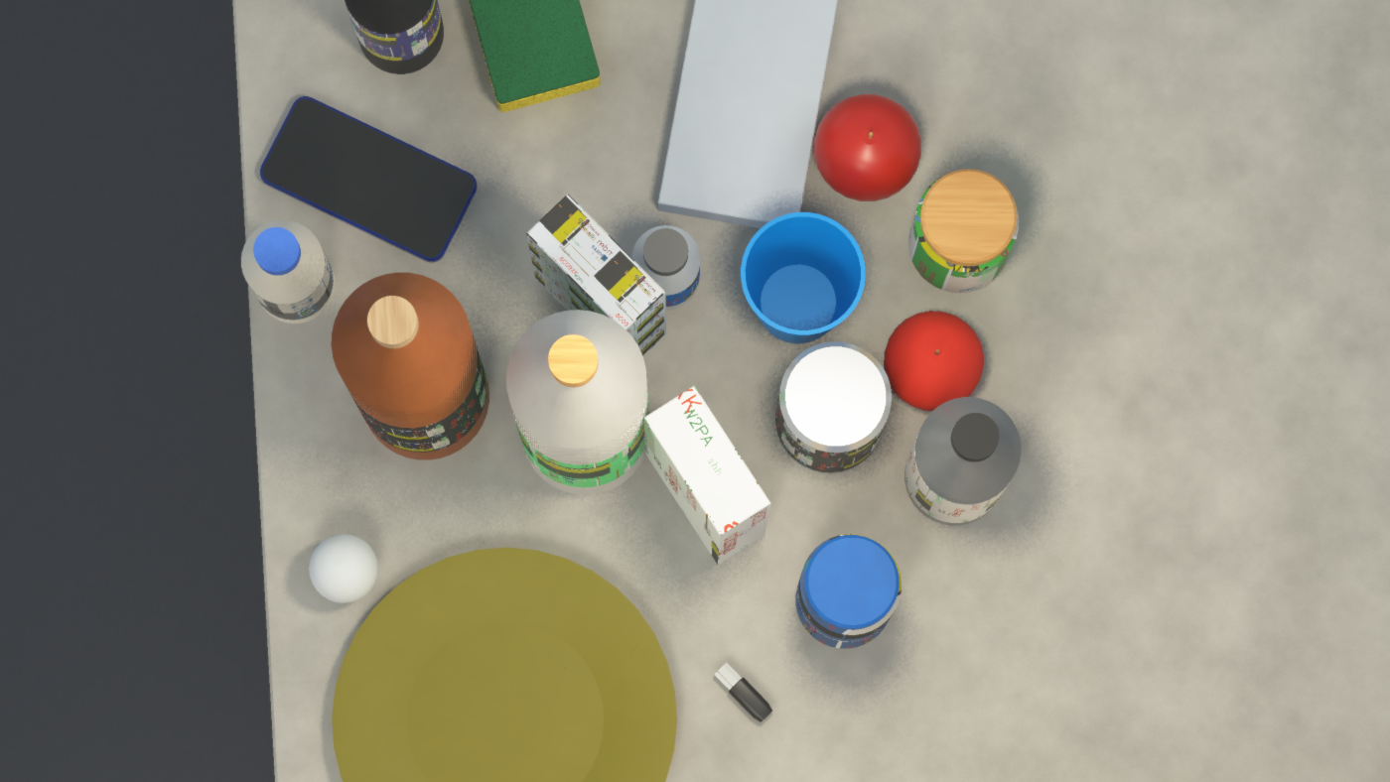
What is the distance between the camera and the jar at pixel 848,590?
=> 2.50 meters
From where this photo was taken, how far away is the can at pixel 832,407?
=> 2.54 meters
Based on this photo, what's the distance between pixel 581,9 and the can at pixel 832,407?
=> 0.34 meters
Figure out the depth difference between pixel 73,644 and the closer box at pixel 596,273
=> 0.97 meters
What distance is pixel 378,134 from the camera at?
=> 2.67 meters
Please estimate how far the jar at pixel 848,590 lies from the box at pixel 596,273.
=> 0.26 meters
